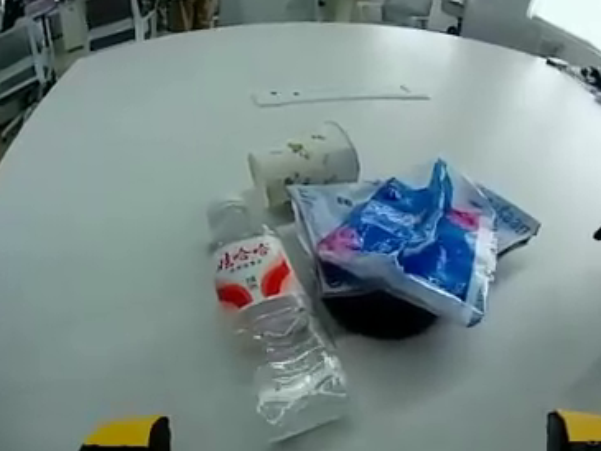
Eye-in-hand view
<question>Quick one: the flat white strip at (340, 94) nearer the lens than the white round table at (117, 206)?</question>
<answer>no</answer>
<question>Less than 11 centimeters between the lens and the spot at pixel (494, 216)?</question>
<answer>no</answer>
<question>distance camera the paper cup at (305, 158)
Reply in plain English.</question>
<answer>Roughly 28.2 centimeters from the viewpoint.</answer>
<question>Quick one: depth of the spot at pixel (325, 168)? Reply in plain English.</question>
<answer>I'd estimate 28.4 centimeters.</answer>
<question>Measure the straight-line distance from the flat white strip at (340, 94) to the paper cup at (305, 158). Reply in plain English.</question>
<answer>About 28.6 centimeters, straight-line.</answer>
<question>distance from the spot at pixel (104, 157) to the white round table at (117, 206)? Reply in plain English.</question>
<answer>About 11.5 centimeters, straight-line.</answer>
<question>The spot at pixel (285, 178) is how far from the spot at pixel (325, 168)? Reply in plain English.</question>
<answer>They're about 3.3 centimeters apart.</answer>
